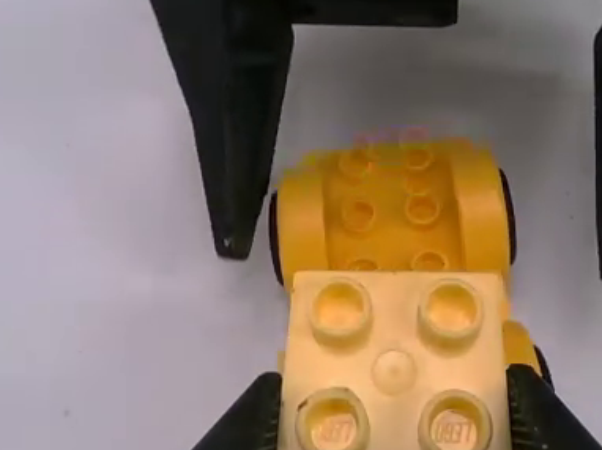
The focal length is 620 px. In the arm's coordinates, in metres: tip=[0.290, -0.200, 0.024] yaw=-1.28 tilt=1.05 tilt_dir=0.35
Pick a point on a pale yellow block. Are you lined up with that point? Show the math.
Pale yellow block: at (394, 449)
Spot straight below the gripper: (394, 403)
Error right in the picture ≈ 0.001 m
Error up in the picture ≈ -0.010 m
Picture right, in the arm's axes = (cos(yaw), sin(yaw)) = (cos(-1.28), sin(-1.28)) = (0.287, -0.958)
Picture up, in the arm's axes = (-sin(yaw), cos(yaw)) = (0.958, 0.287)
Move = error right * picture right + error up * picture up = 0.001 * (0.287, -0.958) + (-0.010) * (0.958, 0.287) = (-0.009, -0.004) m
Goal = tip + move = (0.290, -0.200) + (-0.009, -0.004) = (0.281, -0.204) m
Distance to move = sqrt((-0.009)^2 + (-0.004)^2) = 0.010 m
Lined up (within 0.02 m)? 0.010 < 0.02, so yes
